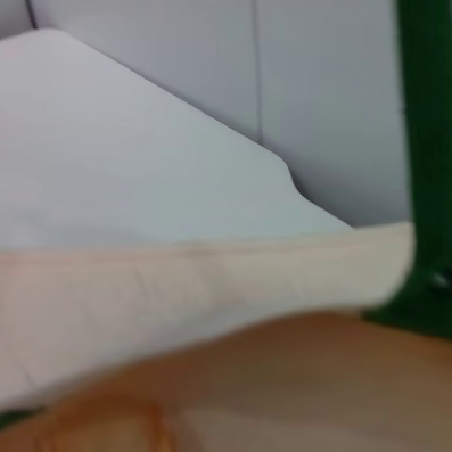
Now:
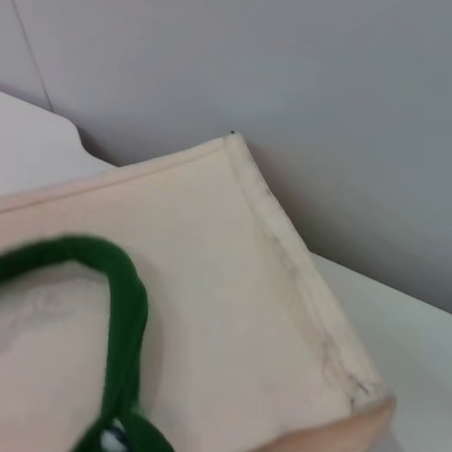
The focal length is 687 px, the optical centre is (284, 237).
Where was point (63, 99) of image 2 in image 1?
[278, 137]
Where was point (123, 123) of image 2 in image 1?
[339, 171]
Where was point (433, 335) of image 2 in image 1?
out of view
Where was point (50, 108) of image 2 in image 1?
[261, 142]
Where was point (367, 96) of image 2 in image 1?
out of view
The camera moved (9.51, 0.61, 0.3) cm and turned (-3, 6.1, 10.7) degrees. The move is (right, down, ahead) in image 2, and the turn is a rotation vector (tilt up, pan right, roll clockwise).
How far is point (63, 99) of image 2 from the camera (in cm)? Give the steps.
Same point in image 1: (278, 137)
Lens distortion: small
Corrected for the turn = (278, 137) rotated by (3, -6.1, -10.7) degrees = (182, 109)
Shift in x = 182 - 63 = 119 px
Pixels from centre = 182 - 284 = -102 px
Depth = (focal length · move right - pixels from centre · move ahead) / shift = (687 · 9.51 - (-102) · 0.3) / 119 = (6533.37 - (-30.6)) / 119 = 6563.97 / 119 = 55.2 cm
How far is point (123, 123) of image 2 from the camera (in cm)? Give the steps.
Same point in image 1: (339, 171)
Lens distortion: small
Corrected for the turn = (339, 171) rotated by (3, -6.1, -10.7) degrees = (250, 133)
Shift in x = 250 - 123 = 127 px
Pixels from centre = 250 - 284 = -34 px
Depth = (focal length · move right - pixels from centre · move ahead) / shift = (687 · 9.51 - (-34) · 0.3) / 127 = (6533.37 - (-10.2)) / 127 = 6543.57 / 127 = 51.5 cm
